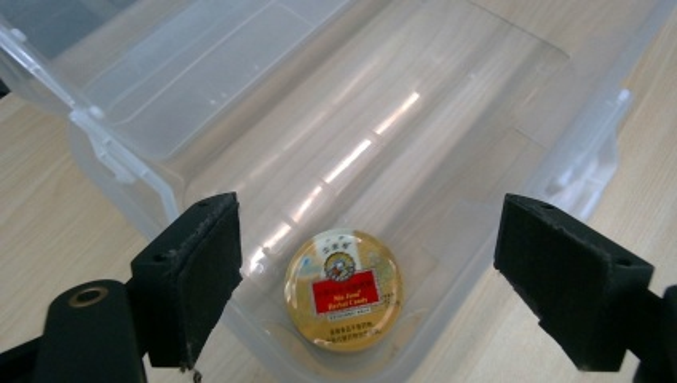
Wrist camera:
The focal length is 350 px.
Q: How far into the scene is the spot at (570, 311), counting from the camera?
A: approx. 0.072 meters
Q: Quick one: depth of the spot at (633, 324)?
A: approx. 0.065 meters
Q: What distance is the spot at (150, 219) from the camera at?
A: approx. 0.249 meters
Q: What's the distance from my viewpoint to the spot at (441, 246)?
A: approx. 0.235 meters
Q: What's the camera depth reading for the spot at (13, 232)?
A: approx. 0.249 meters
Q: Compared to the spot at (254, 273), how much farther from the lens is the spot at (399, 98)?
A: approx. 0.049 meters
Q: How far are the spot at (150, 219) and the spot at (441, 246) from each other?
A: approx. 0.206 meters
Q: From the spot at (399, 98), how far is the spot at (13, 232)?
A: approx. 0.306 meters
